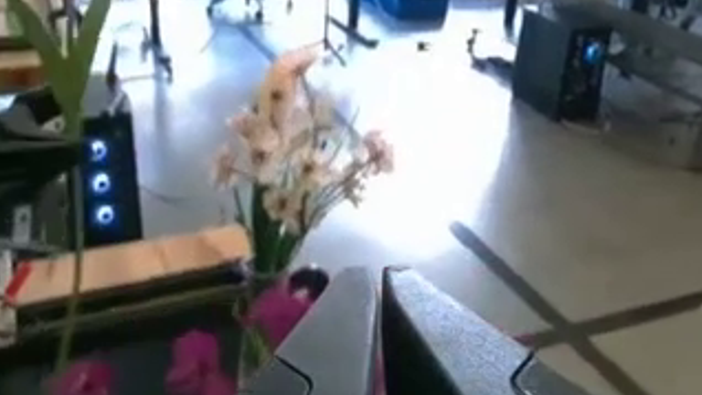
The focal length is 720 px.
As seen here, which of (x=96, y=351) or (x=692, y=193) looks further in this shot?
(x=692, y=193)

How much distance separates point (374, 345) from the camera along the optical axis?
80mm

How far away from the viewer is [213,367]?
32.5 centimetres

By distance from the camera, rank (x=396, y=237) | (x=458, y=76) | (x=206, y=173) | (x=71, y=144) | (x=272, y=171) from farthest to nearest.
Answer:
(x=458, y=76)
(x=206, y=173)
(x=396, y=237)
(x=272, y=171)
(x=71, y=144)

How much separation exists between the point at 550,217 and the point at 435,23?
2.733 metres

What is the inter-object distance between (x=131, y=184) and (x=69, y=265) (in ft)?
5.104

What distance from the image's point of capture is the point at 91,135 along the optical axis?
2.252 m

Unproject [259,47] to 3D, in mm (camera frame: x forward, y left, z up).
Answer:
(4673, 606, 986)

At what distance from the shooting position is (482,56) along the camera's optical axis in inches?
177.04

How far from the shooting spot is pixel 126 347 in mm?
767

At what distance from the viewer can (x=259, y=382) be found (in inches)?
2.73

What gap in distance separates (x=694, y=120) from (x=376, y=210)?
6.076ft

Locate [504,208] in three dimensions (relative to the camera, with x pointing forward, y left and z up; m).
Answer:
(2.903, -0.608, -0.042)

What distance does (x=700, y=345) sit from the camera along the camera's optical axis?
2.179 metres

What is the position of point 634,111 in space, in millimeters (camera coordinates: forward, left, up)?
(3761, -1461, 448)

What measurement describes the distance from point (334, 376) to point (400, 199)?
2883 mm

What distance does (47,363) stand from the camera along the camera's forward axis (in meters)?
0.736

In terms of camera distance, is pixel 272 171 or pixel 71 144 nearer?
pixel 71 144

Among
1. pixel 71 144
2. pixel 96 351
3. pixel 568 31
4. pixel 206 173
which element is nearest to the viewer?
pixel 71 144

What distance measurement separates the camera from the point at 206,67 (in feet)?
13.981

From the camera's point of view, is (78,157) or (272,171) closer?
(78,157)

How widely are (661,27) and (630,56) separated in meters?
0.323

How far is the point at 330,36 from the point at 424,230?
8.305 ft
